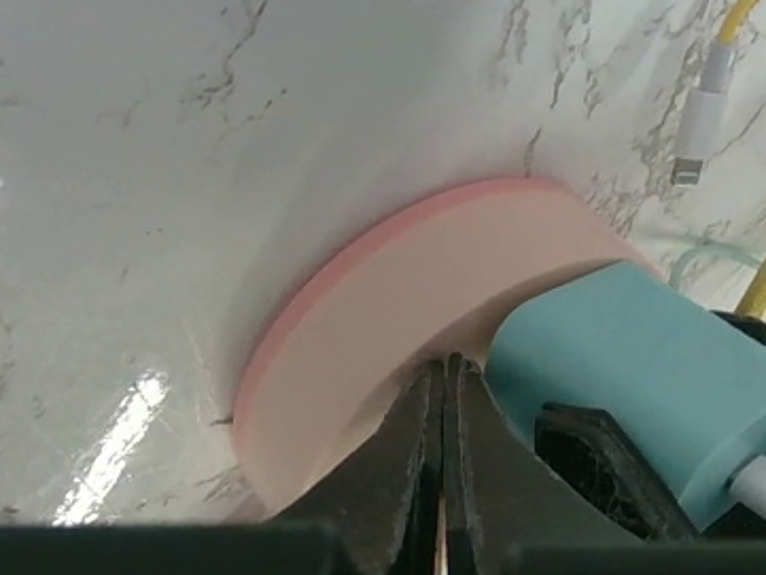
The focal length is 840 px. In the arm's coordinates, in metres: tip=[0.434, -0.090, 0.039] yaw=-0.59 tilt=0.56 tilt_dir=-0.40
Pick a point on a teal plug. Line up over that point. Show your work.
Teal plug: at (616, 342)
Spot straight below the gripper: (358, 270)
Gap right in the image ≈ 0.024 m
Gap up in the image ≈ 0.011 m (as if seen from straight overhead; perspective puts the point's pixel below the landing spot)
Image right, in the arm's axes = (cos(yaw), sin(yaw)) = (cos(-0.59), sin(-0.59)) = (0.831, -0.556)
Image up, in the arm's axes = (-sin(yaw), cos(yaw)) = (0.556, 0.831)
Move = gap right * image right + gap up * image up = 0.024 * (0.831, -0.556) + 0.011 * (0.556, 0.831) = (0.026, -0.004) m
New position = tip + move = (0.434, -0.090) + (0.026, -0.004) = (0.460, -0.094) m
Length of the move = sqrt(0.026^2 + (-0.004)^2) = 0.026 m
Lined up already (within 0.02 m)? 0.026 >= 0.02, so no
